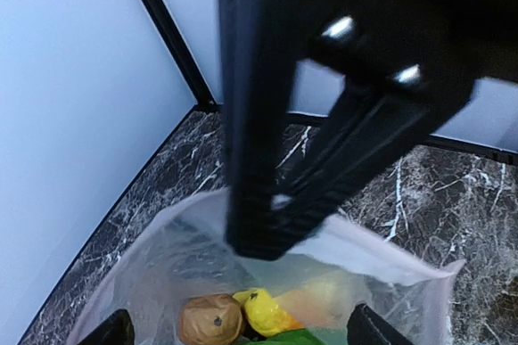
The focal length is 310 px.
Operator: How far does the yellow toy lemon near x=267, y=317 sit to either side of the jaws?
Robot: 24 millimetres right
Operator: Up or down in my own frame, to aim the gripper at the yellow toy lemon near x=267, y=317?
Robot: Down
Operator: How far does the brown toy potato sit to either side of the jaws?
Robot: 23 millimetres left
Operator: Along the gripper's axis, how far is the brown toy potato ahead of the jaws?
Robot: Around 103 millimetres
